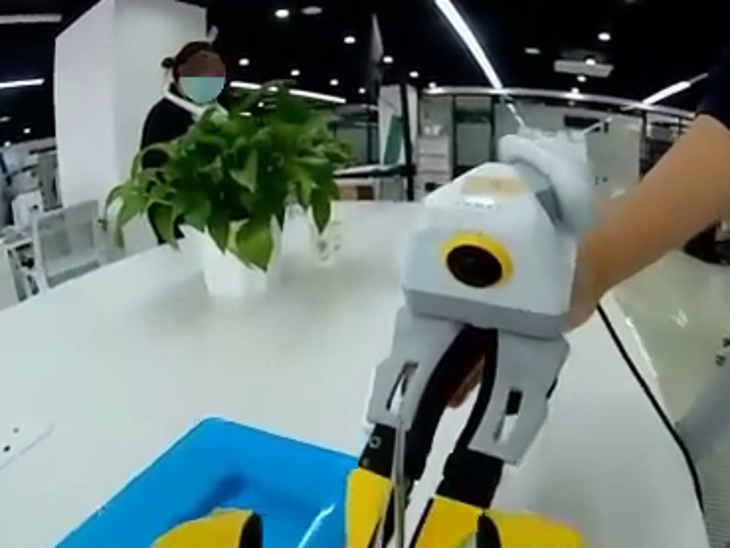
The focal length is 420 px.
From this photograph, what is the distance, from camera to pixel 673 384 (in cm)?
172.9

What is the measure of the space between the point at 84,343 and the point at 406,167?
1.708 metres

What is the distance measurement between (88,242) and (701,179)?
2.805 meters

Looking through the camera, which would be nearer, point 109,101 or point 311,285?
point 311,285

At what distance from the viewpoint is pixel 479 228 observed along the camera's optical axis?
14.8 centimetres

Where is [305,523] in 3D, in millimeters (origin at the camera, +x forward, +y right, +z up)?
(229, -38, -156)

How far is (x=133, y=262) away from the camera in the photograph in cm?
99.6

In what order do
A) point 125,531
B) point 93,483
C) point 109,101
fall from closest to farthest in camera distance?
point 125,531
point 93,483
point 109,101

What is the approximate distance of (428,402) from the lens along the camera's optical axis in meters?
0.175

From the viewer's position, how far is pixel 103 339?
0.518 m

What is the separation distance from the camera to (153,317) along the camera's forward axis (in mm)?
592

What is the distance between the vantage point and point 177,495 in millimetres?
221

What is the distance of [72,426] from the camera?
31.8cm

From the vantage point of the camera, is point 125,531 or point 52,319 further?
point 52,319

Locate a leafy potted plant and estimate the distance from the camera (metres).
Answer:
[238, 177], 0.505 metres

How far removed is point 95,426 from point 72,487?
0.292 ft

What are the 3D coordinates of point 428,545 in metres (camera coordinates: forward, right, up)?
(0.128, 0.023, -0.098)

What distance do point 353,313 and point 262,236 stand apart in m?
0.167
